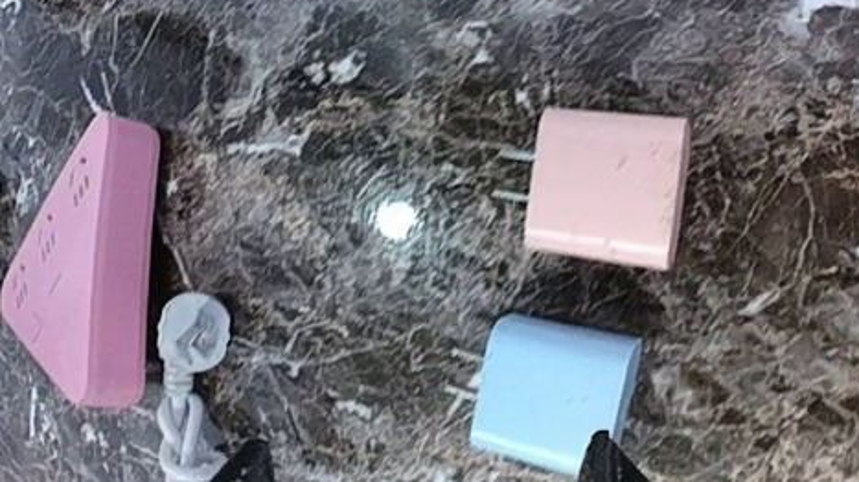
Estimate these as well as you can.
Question: If the white plug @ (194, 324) and the pale blue plastic charger were towed in a line straight toward the camera, would the white plug be in front?
Answer: No

Question: Which side of the white plug is the inner side, facing the pale blue plastic charger, in the image, right or left?
Answer: Right

Question: In a pixel editor, which arrow, right or left, would you hold to drag a marker placed on the white plug over to the pale blue plastic charger?
Answer: Right

Question: Someone ordered these by distance from the lens, farthest first: the pale blue plastic charger, then the white plug. Is that wrong or correct?
Answer: Wrong

